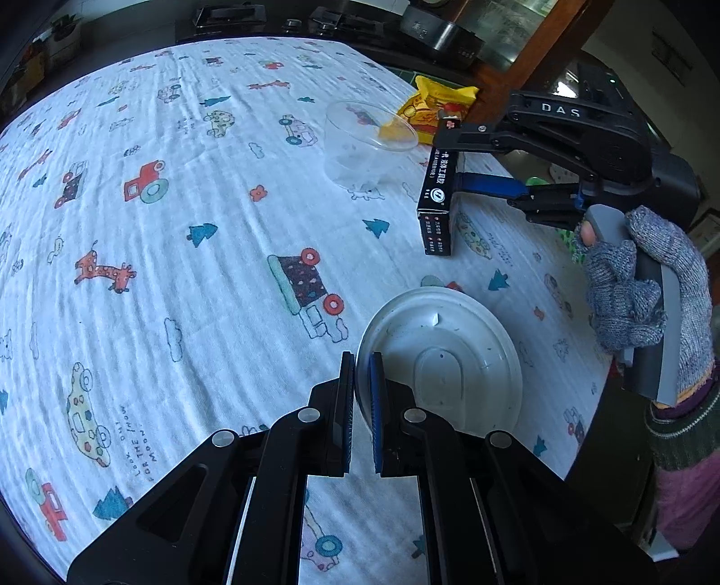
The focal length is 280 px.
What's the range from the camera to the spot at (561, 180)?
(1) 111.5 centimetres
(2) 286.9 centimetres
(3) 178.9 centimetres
(2)
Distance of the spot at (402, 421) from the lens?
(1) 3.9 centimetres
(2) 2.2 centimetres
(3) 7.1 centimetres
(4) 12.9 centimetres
(3)
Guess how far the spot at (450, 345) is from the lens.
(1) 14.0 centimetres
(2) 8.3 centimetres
(1)
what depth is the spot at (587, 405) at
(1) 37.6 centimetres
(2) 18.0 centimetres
(2)
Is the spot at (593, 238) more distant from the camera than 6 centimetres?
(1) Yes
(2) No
(1)
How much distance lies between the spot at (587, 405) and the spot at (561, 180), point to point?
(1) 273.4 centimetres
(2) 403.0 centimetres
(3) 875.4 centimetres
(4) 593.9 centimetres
(2)
